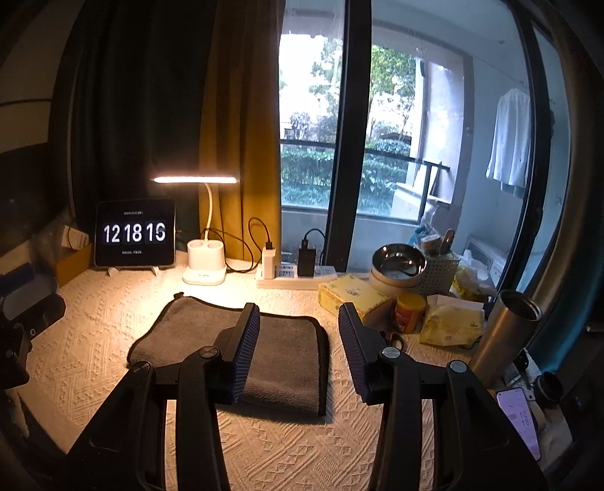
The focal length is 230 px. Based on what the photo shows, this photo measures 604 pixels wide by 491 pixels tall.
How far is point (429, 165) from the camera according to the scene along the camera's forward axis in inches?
78.22

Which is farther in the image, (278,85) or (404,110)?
(404,110)

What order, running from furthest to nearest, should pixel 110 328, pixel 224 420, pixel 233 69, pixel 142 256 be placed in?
pixel 142 256, pixel 233 69, pixel 110 328, pixel 224 420

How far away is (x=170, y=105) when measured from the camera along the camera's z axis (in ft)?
1.414

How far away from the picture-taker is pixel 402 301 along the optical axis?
38.9 cm

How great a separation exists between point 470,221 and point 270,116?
2309mm

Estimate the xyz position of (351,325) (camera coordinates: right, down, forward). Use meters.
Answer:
(0.023, 0.035, 0.098)

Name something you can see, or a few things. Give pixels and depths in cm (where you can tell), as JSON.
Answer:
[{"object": "bowl", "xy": [398, 262], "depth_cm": 47.8}, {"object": "power strip", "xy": [294, 274], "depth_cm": 53.6}, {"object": "tumbler", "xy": [502, 332]}]

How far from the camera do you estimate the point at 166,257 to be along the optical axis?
521 mm

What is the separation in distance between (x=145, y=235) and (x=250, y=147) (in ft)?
1.143

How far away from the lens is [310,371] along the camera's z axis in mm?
302

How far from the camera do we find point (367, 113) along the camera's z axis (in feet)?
1.773

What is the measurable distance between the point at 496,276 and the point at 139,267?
2.318 meters

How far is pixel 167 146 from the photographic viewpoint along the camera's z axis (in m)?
0.474

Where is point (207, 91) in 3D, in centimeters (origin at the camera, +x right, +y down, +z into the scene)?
(-20.8, -35.2, 40.8)

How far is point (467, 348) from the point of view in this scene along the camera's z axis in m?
0.323

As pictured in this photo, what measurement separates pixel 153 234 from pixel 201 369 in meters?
0.567

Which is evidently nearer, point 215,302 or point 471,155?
point 215,302
